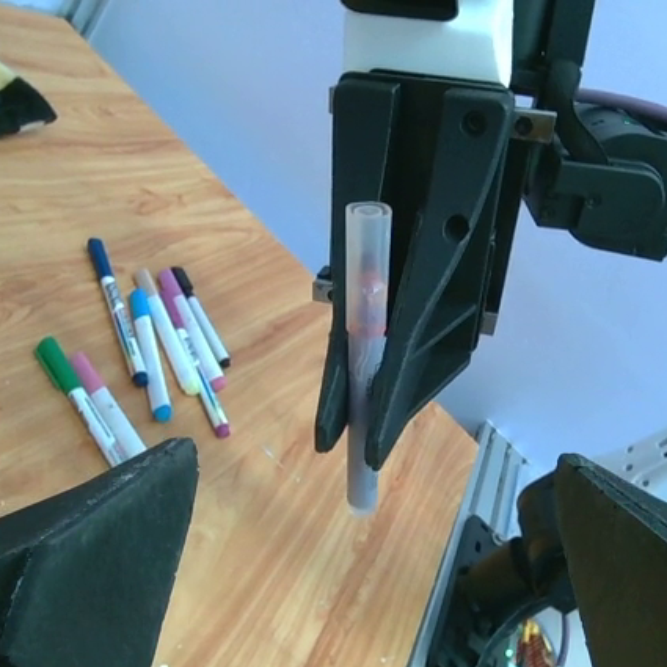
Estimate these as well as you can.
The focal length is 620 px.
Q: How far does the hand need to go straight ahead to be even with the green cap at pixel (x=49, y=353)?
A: Approx. 17.4 cm
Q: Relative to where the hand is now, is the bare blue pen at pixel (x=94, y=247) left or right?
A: Left
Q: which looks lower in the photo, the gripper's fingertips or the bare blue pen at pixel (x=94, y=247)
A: The gripper's fingertips
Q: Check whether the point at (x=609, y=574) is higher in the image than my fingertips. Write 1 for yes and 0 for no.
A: 0
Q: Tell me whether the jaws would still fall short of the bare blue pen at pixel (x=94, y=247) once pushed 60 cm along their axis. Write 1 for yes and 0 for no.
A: 0
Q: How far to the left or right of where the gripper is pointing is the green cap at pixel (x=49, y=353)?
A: Left: 20.9 cm
